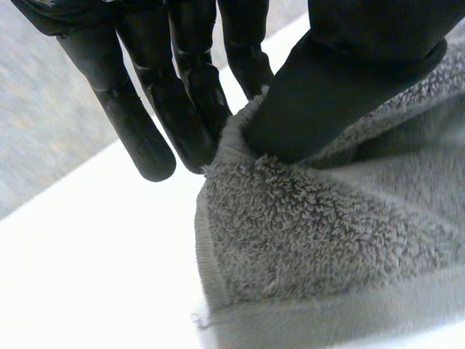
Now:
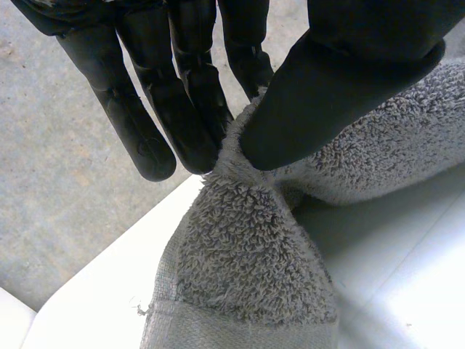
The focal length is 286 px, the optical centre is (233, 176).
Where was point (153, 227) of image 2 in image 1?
[93, 176]
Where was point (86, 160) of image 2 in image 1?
[20, 100]
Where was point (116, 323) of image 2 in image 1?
[54, 263]
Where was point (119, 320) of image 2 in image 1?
[57, 261]
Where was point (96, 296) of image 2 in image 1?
[32, 239]
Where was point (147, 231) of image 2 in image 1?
[87, 180]
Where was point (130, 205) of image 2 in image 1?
[69, 152]
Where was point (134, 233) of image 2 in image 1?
[72, 180]
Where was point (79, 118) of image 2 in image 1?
[11, 52]
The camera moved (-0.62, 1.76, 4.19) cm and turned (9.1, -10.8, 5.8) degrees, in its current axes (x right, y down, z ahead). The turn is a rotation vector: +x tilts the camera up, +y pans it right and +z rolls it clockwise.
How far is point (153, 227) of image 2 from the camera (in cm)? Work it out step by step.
Same point in image 1: (93, 176)
Lens distortion: small
Without the rotation = (93, 176) rotated by (-9.1, 10.8, -5.8) degrees = (156, 231)
Parallax in y = 231 - 227 = 4 px, too small to triangulate
Depth by eye ≈ 56.4 cm
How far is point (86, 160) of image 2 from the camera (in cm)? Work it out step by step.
Same point in image 1: (20, 100)
Lens distortion: small
Without the rotation = (20, 100) rotated by (-9.1, 10.8, -5.8) degrees = (94, 169)
Parallax in y = 169 - 160 = 9 px, too small to triangulate
Depth by eye ≈ 59.7 cm
